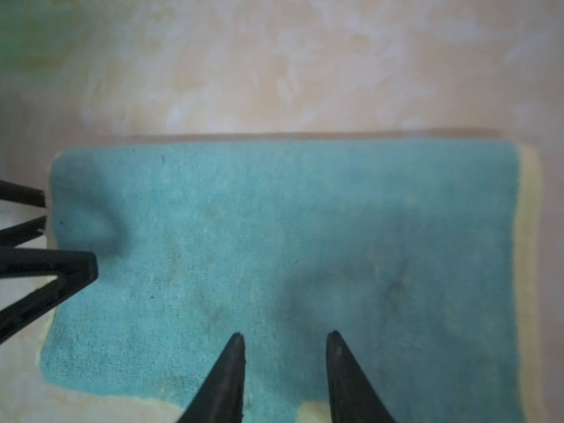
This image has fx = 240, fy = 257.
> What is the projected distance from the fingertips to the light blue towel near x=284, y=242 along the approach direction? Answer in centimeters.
4.4 centimeters forward.
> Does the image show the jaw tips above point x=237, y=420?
Yes.
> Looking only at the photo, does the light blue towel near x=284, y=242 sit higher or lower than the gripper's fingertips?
Higher.
